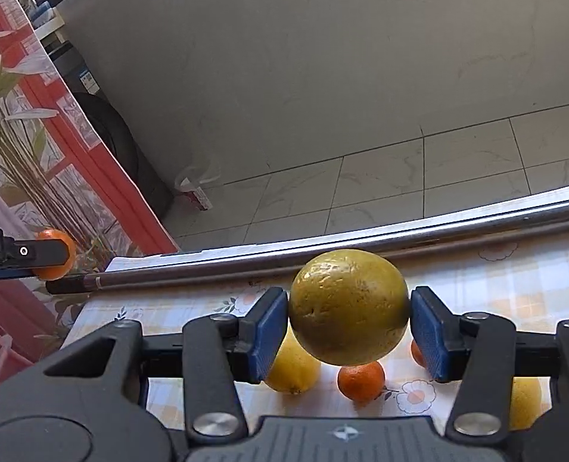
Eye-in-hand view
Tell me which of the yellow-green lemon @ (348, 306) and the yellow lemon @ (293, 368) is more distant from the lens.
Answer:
The yellow lemon is the farther one.
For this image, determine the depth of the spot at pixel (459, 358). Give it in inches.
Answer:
Its depth is about 3.4 inches.
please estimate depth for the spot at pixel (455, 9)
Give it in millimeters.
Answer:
Close to 1084 millimeters.
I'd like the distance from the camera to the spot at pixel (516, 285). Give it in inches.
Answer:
It's 13.4 inches away.
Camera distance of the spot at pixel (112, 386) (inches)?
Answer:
It's about 2.7 inches away.
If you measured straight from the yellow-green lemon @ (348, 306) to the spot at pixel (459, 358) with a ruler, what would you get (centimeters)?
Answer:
Straight line: 3.5 centimeters.
